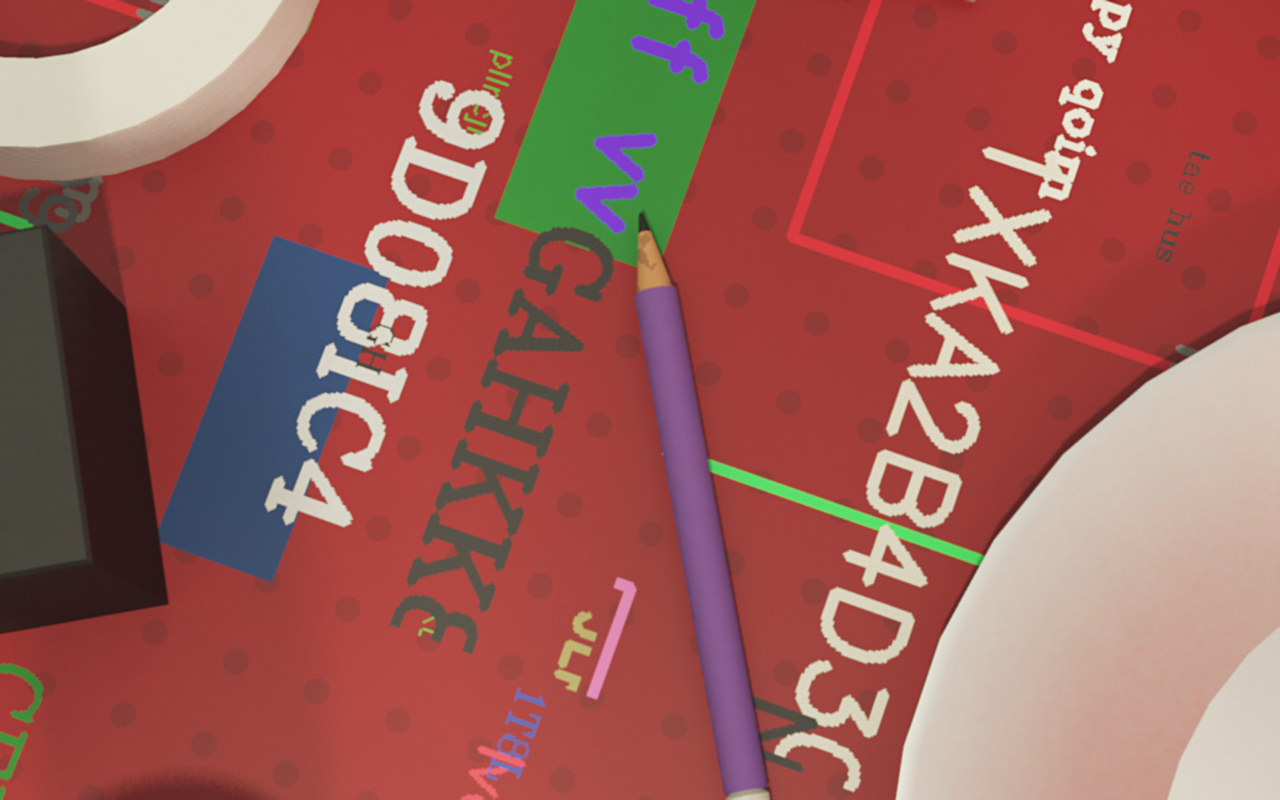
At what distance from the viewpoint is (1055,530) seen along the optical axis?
48.1cm

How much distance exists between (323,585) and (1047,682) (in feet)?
0.46

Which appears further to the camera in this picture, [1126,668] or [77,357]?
[1126,668]

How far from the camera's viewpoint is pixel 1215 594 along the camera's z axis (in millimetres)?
489

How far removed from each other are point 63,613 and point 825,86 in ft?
0.59

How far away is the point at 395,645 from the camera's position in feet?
1.64

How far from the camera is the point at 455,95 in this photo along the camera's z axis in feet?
1.70

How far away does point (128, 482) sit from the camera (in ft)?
1.57

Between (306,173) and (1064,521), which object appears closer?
(1064,521)

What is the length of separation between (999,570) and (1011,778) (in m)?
0.04

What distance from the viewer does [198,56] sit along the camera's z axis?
49.5cm

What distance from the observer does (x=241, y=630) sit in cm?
49.9

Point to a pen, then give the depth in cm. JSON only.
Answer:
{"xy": [698, 527], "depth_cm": 49.3}

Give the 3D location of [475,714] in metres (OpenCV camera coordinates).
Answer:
(-0.031, 0.060, 0.496)

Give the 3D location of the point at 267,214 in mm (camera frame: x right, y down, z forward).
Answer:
(-74, -37, 514)

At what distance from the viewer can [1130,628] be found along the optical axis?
486mm

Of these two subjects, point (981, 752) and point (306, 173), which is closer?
point (981, 752)

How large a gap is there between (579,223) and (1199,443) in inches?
5.01
